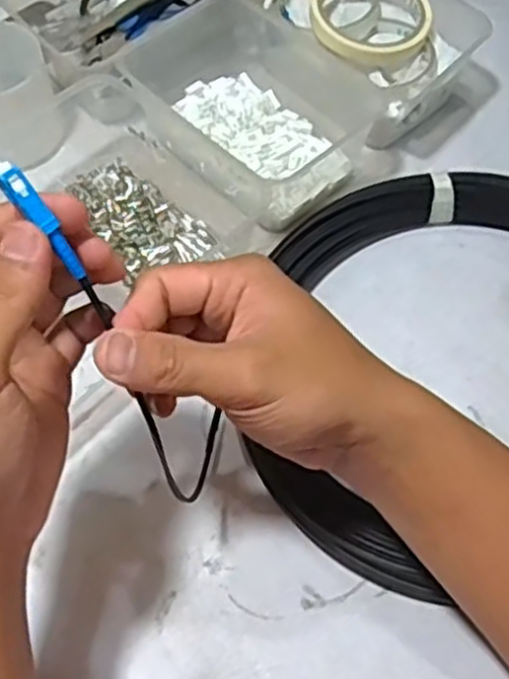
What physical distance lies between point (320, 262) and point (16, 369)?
27.2 cm

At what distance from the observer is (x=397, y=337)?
50.3 cm

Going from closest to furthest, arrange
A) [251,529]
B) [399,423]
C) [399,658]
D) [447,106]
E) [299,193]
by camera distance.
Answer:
[399,423], [399,658], [251,529], [299,193], [447,106]

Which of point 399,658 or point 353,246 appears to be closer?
point 399,658

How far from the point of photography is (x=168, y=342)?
29.5 centimetres

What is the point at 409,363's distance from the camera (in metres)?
0.494

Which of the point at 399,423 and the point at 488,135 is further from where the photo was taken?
the point at 488,135

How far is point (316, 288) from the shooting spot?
524mm

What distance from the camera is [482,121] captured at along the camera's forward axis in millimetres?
601

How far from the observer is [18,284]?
10.45 inches

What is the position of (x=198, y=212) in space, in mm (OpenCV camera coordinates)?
(-40, -93, 557)

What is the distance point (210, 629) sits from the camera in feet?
1.337

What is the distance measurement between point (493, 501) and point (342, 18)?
1.385 ft

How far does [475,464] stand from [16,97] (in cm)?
42.1

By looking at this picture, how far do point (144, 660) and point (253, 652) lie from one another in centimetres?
5.7

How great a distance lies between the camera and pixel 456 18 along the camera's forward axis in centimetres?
57.0

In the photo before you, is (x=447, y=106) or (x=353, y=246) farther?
(x=447, y=106)

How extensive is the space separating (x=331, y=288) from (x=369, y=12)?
0.753 ft

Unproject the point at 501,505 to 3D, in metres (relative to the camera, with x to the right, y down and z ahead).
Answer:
(0.107, 0.072, 0.321)

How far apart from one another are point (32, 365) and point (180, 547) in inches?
6.42

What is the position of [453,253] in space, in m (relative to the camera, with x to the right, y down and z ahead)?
(0.143, -0.062, 0.534)

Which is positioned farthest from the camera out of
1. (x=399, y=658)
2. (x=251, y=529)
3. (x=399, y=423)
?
(x=251, y=529)

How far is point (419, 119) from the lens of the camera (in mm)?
579
